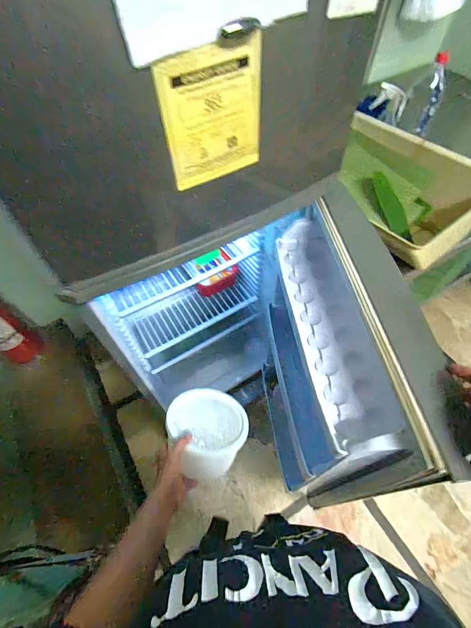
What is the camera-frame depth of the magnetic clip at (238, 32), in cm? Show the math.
Edge pixels: (216, 43), (255, 17)
Physical size across the line of sight: about 4.6 cm
Size in the image = sqrt((255 - 216)^2 + (43 - 17)^2) = 47 px
Focal length: about 320 px
Distance = focal length * physical size / size in the image = 320 * 4.6 / 47 = 31.3 cm
